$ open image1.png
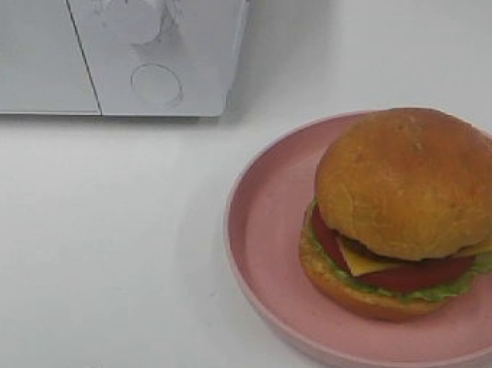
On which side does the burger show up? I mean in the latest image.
Right.
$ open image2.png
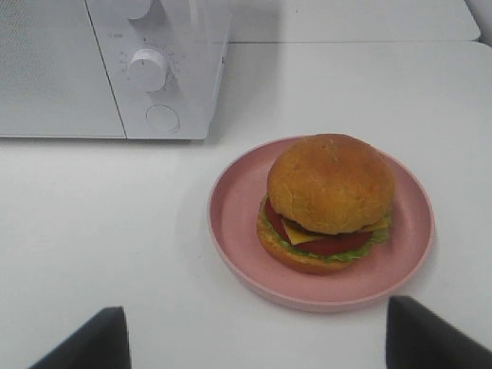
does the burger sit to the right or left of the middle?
Right.
